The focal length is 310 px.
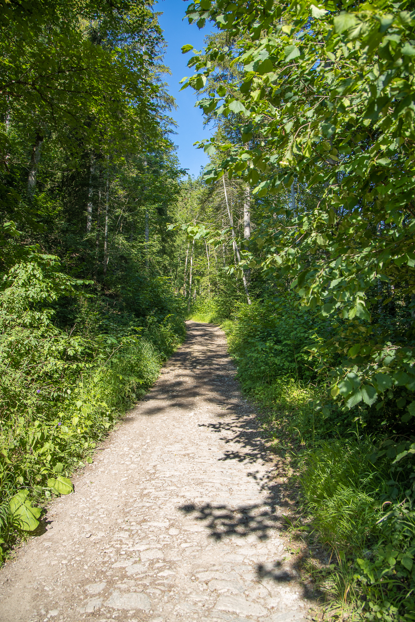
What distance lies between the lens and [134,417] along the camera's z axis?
19.7ft

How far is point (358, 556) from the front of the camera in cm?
232

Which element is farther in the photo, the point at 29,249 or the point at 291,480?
the point at 29,249

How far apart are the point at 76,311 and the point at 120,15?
22.0 feet

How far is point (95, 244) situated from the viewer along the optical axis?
36.6 feet

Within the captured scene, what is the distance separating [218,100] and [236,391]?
6.45 m

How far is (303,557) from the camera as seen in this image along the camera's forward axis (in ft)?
8.67

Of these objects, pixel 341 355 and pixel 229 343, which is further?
pixel 229 343

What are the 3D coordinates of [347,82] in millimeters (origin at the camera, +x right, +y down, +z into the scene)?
(679, -1108, 1518)

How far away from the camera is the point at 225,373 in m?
9.37

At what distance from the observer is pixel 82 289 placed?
9500 millimetres

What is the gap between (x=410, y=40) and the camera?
1489 mm

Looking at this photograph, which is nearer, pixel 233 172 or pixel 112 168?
pixel 233 172

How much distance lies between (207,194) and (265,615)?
1953cm

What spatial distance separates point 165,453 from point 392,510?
3131mm

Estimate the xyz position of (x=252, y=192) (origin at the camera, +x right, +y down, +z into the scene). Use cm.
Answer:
(36, -94, 247)

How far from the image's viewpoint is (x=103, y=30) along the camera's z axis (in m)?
7.98

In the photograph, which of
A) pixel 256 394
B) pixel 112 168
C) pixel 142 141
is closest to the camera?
pixel 256 394

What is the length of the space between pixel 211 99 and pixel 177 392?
21.3ft

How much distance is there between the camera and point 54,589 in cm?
245

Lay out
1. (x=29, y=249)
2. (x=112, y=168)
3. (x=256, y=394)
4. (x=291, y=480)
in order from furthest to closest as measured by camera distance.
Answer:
(x=112, y=168) > (x=256, y=394) > (x=29, y=249) > (x=291, y=480)

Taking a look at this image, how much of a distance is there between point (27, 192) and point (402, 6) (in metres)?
8.91

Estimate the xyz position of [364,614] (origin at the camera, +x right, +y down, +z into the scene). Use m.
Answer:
(0.98, 1.91, 1.97)
